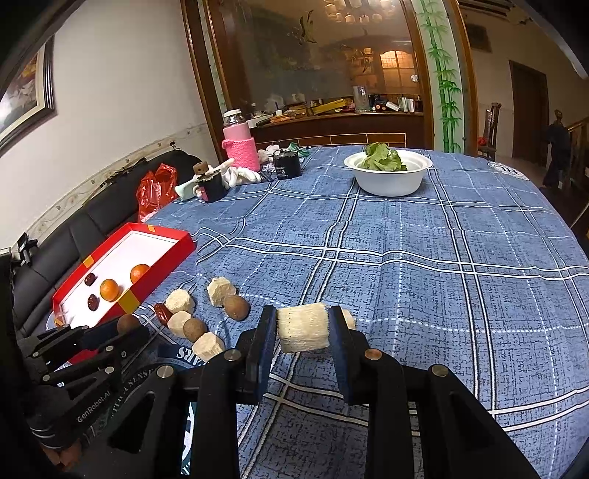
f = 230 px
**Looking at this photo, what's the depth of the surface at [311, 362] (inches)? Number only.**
6.0

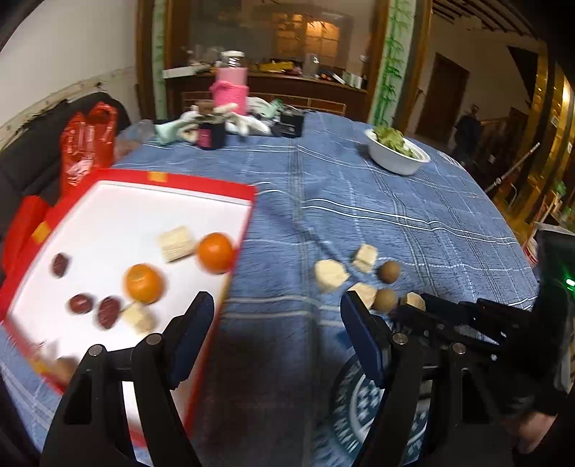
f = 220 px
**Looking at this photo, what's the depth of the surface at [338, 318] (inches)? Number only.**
6.8

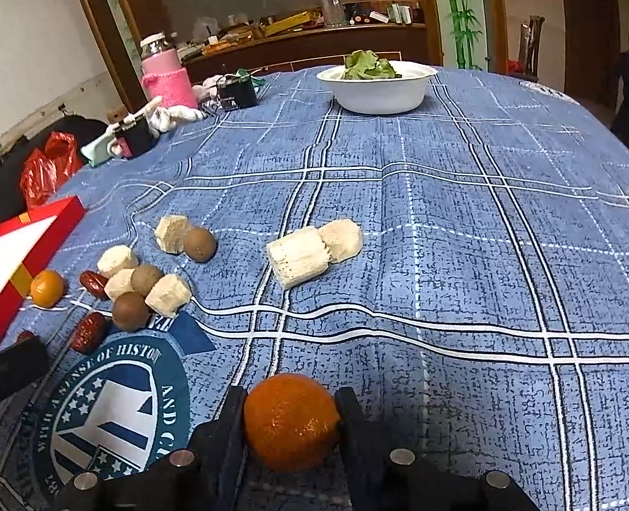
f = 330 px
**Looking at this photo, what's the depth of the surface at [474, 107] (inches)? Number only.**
14.9

